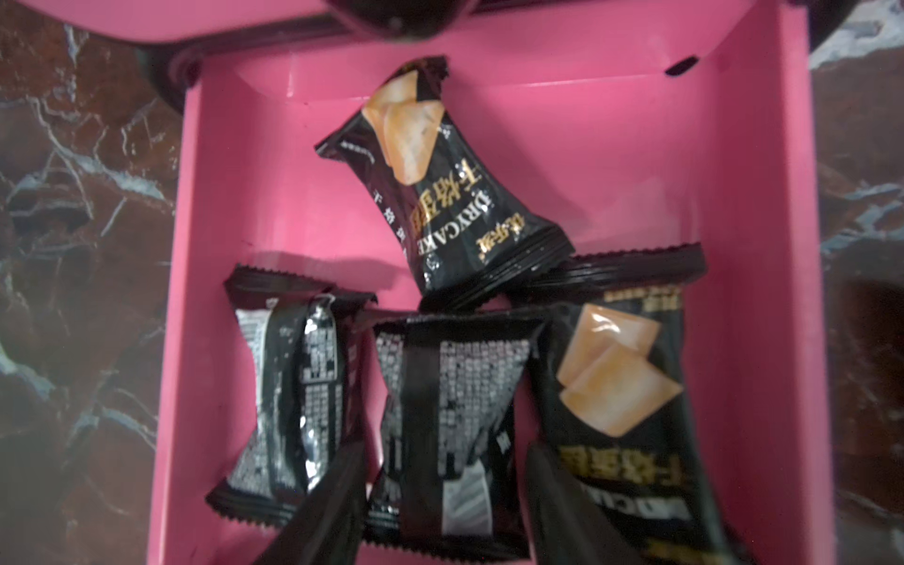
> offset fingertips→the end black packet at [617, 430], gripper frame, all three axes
right by 47mm; up by 14mm; back by 1mm
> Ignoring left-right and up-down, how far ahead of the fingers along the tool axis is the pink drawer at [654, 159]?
approximately 50mm
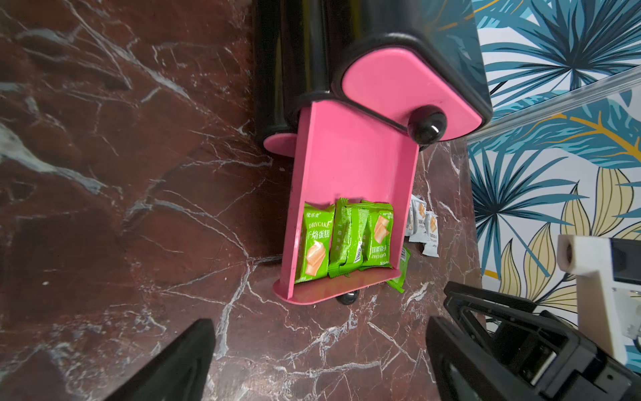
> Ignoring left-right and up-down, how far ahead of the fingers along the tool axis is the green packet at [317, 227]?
approximately 120mm
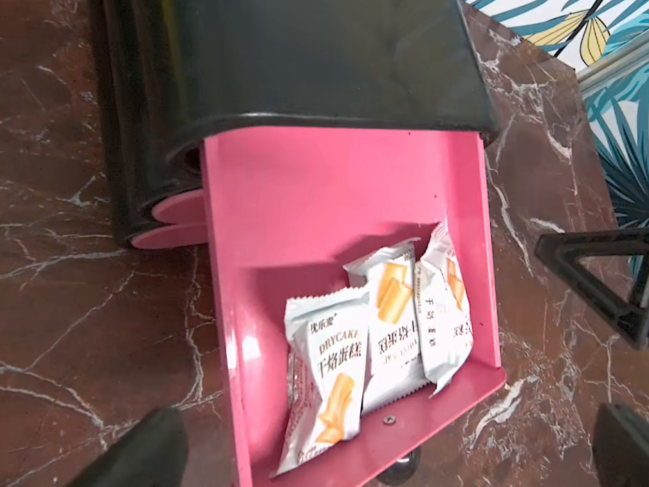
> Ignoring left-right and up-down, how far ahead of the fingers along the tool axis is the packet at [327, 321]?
approximately 90mm
